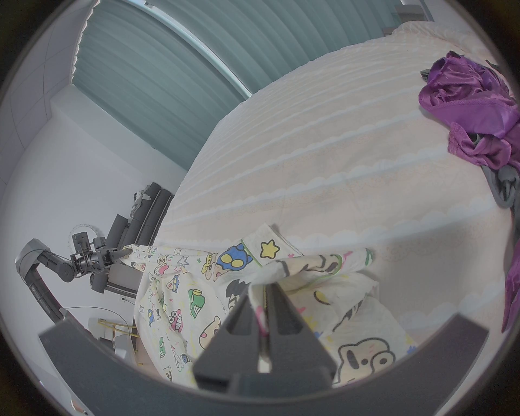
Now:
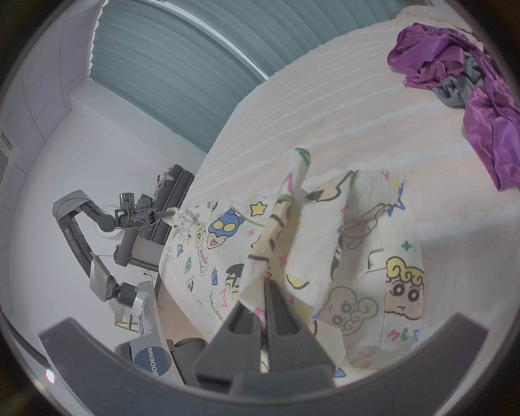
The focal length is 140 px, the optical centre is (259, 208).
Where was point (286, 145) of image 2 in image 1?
[273, 226]
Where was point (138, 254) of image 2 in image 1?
[115, 278]
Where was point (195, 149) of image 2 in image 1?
[174, 167]
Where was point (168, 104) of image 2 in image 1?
[147, 118]
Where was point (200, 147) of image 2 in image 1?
[180, 164]
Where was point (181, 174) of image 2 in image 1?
[158, 193]
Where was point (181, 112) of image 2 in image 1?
[160, 127]
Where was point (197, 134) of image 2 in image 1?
[177, 150]
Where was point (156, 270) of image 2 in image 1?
[134, 295]
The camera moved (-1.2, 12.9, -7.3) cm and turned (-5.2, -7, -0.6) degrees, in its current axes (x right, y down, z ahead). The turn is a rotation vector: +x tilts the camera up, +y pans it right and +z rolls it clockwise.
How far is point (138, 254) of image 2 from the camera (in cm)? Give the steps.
Match in image 1: (115, 278)
Lens distortion: too large to triangulate
Estimated depth ≈ 158.0 cm
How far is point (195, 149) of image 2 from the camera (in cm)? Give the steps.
Match in image 1: (174, 167)
Lens distortion: too large to triangulate
Estimated depth ≈ 214.3 cm
